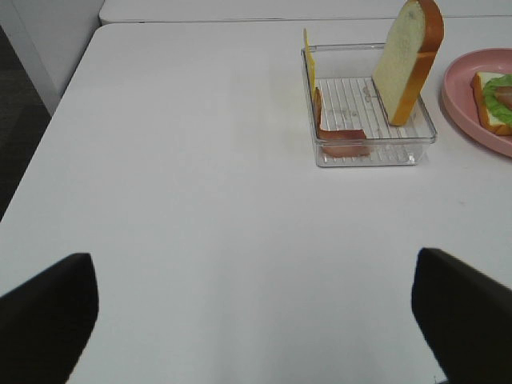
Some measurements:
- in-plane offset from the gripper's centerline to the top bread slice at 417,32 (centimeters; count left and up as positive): [-19, 6]
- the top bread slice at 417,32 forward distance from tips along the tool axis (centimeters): 37
